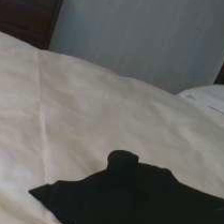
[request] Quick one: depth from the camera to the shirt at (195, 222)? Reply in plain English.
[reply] Looking through the camera, the shirt at (195, 222) is about 0.637 metres away.
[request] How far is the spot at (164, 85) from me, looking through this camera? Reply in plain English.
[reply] The distance from the camera to the spot at (164, 85) is 3.903 metres.
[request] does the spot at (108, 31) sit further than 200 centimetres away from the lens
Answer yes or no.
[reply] Yes.
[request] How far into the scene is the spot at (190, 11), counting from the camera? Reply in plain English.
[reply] The distance between the lens and the spot at (190, 11) is 3.747 metres.
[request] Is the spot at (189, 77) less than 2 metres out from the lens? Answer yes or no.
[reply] No.
